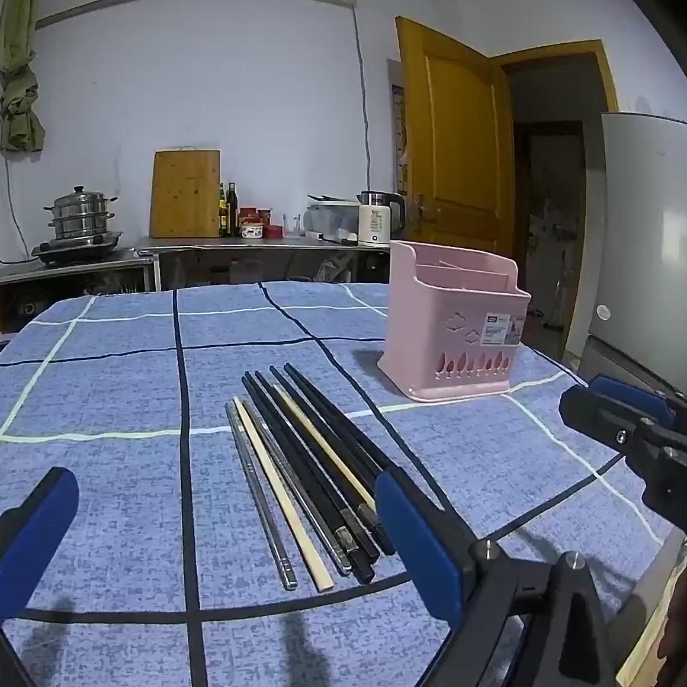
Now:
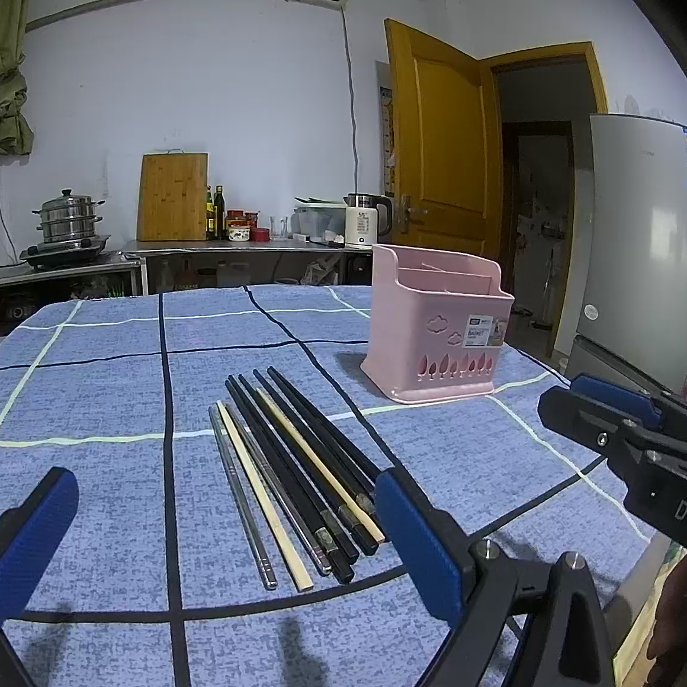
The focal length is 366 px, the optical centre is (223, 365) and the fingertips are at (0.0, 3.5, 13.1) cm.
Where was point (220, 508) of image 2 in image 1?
[238, 506]
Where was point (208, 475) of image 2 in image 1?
[225, 473]
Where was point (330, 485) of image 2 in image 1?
[350, 484]
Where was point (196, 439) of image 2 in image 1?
[213, 435]
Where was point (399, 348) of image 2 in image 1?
[417, 346]
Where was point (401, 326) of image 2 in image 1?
[419, 323]
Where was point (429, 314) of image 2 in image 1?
[447, 312]
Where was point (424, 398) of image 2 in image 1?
[442, 397]
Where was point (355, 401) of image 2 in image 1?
[373, 399]
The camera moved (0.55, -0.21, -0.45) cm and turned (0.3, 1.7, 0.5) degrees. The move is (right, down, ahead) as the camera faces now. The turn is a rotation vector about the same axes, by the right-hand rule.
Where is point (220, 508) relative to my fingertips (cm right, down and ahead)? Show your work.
Same point in image 1: (238, 506)
Lens distortion: small
Corrected for the turn = (238, 506) rotated by (-0.3, -1.7, -0.5) degrees = (228, 508)
Parallax in x = 228 − 220 = 8 px, too small to triangulate
Estimated depth ≈ 21.3 cm
Right of the camera ≈ -0.2 cm
Down from the camera ≈ 8.8 cm
From the fingertips = (right, down, depth) − fingertips = (-0.2, 8.8, 21.3) − (0.0, 3.5, 13.1) = (-0.2, 5.3, 8.2) cm
Between the fingers? no
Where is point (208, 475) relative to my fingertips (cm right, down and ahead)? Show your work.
Same point in image 1: (225, 473)
Lens distortion: small
Corrected for the turn = (225, 473) rotated by (-0.3, -1.7, -0.5) degrees = (215, 475)
Parallax in x = 215 − 208 = 7 px, too small to triangulate
Estimated depth ≈ 24.1 cm
Right of the camera ≈ -1.1 cm
Down from the camera ≈ 7.5 cm
From the fingertips = (right, down, depth) − fingertips = (-1.1, 7.5, 24.1) − (0.0, 3.5, 13.1) = (-1.1, 4.0, 11.0) cm
Between the fingers? no
